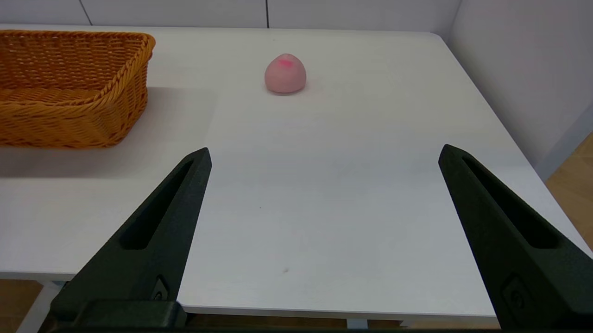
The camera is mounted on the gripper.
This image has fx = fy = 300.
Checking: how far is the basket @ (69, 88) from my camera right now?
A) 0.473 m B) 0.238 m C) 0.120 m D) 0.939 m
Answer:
A
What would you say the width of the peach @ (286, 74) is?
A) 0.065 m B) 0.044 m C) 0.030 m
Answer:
A
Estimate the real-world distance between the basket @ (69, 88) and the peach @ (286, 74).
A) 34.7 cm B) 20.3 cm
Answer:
A
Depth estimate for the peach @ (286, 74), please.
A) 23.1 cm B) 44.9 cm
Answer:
B
